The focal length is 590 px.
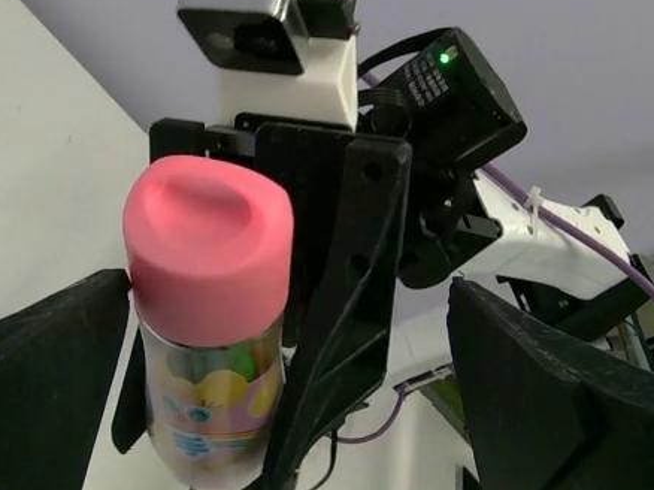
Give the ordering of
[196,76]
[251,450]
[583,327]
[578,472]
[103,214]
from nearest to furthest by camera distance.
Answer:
[578,472]
[251,450]
[583,327]
[103,214]
[196,76]

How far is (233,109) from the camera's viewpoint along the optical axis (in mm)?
241

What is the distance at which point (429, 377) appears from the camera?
1.985ft

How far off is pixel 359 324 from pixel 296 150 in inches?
2.86

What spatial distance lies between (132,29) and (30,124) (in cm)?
21.1

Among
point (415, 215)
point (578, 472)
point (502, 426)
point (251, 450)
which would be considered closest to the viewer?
point (578, 472)

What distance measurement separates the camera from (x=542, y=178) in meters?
0.792

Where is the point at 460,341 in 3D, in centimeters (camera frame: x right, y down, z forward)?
(3.0, 2.2, 13.6)

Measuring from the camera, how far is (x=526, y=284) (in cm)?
54.9

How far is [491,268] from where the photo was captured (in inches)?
16.27

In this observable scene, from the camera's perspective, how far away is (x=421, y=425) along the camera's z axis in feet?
3.392

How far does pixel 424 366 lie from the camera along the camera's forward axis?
58.6 cm

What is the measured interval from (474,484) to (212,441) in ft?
3.345

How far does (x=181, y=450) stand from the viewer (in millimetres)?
184

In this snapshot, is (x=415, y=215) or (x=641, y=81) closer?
(x=415, y=215)

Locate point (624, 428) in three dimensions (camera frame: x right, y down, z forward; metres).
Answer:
(0.033, 0.020, 0.067)

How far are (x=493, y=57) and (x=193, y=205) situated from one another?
65.9 cm

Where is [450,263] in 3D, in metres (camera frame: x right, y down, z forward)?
(0.072, 0.011, 0.349)

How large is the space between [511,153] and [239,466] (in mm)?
670

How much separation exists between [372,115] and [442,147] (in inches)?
1.48

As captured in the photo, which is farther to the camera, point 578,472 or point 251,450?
point 251,450

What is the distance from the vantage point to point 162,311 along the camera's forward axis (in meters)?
0.142

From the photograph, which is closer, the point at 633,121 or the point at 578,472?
the point at 578,472
